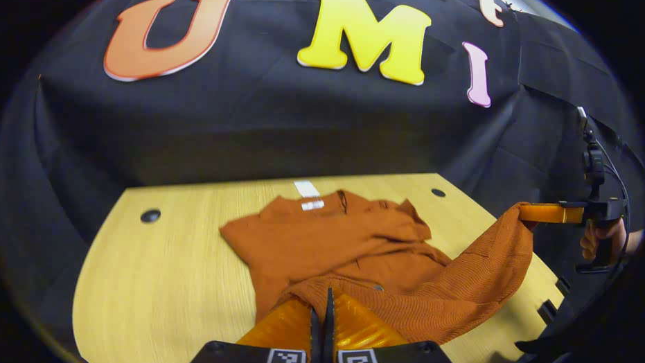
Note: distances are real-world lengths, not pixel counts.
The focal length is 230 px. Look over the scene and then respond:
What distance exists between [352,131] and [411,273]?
1.272 feet

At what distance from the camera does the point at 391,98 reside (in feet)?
1.632

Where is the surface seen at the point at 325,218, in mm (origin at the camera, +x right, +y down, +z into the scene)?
(5, 78, 404)

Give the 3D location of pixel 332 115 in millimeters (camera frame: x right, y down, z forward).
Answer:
(21, -172, 487)

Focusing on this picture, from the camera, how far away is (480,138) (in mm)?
692

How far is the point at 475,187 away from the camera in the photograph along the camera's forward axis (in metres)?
0.863

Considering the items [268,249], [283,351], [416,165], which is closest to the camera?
[283,351]

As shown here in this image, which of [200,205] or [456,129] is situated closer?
[200,205]

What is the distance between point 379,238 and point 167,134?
1.631 ft

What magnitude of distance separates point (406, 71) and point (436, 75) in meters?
0.110

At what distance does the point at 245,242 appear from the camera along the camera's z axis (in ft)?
1.055

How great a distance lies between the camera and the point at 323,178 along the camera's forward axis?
61.3 cm

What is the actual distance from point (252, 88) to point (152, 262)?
0.411 metres

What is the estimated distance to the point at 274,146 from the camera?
0.503 meters

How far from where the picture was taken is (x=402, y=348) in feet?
0.180

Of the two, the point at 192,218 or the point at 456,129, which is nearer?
the point at 192,218

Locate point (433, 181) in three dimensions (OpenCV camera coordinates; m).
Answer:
(0.382, -0.005, 0.699)

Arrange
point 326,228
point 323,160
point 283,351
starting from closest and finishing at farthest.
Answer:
point 283,351
point 326,228
point 323,160

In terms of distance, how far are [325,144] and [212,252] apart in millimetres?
374

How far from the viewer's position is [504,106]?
0.629m

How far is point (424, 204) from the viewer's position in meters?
0.550

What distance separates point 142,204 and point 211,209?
7.80 inches
